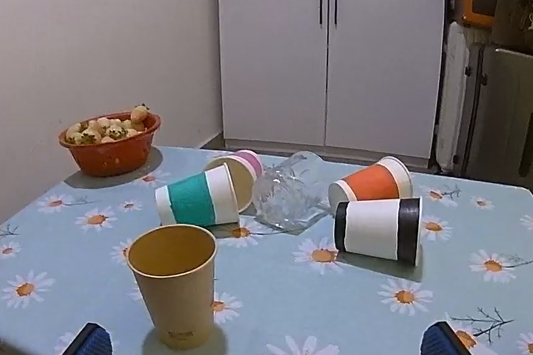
Estimate depth: the pink cup at <240, 167>. [centimetres]
Answer: Roughly 47.7 centimetres
Estimate depth: the tan paper cup at <177, 285>. [centimetres]
Answer: Roughly 26.4 centimetres
Estimate depth: the orange cup at <373, 181>. [centimetres]
Answer: Roughly 45.5 centimetres
Estimate depth: the daisy tablecloth at <332, 308>. [centimetres]
Answer: Roughly 34.9 centimetres
Estimate depth: the teal-banded cup at <199, 198>. [centimetres]
Answer: Roughly 43.7 centimetres
Estimate depth: the black-and-white cup at <379, 229>. [centimetres]
Answer: Roughly 38.0 centimetres
